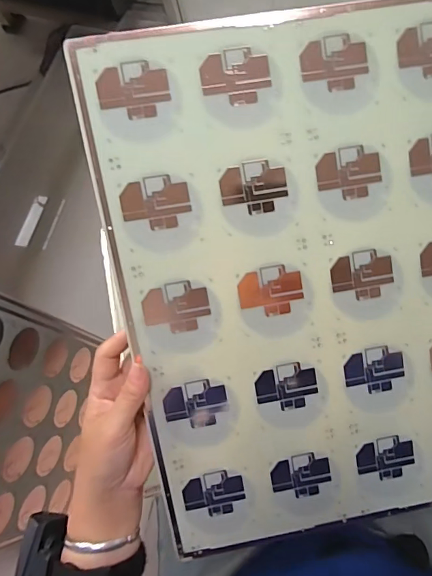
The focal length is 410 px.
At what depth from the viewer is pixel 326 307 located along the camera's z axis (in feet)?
1.135

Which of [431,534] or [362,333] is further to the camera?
[431,534]

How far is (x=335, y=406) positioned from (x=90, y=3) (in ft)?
3.891

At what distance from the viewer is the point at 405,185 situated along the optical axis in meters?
0.315

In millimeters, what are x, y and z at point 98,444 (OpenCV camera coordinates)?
(-88, 121, 363)

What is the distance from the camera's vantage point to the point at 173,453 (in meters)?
0.388

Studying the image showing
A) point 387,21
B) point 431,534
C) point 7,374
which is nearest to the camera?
point 387,21

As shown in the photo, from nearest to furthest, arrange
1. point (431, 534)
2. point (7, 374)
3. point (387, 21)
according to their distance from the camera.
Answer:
point (387, 21) → point (431, 534) → point (7, 374)

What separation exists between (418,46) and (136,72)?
224 millimetres

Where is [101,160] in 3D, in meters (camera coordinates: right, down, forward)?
(-0.086, -0.103, 0.333)

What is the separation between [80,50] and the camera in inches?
12.46

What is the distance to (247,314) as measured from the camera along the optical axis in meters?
0.353

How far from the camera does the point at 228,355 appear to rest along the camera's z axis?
36.3 centimetres

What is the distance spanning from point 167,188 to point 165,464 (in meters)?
0.239

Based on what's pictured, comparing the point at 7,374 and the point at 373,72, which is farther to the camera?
the point at 7,374

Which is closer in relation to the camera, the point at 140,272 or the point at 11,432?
the point at 140,272

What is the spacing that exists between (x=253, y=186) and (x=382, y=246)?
121mm

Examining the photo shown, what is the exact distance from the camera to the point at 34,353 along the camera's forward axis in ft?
2.427

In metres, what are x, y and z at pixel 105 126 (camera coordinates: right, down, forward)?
(-0.082, -0.128, 0.327)

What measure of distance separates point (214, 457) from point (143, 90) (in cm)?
31.6

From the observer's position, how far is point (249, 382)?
36.9 centimetres

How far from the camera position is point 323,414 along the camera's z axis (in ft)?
1.214

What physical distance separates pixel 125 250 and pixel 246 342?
0.126 m
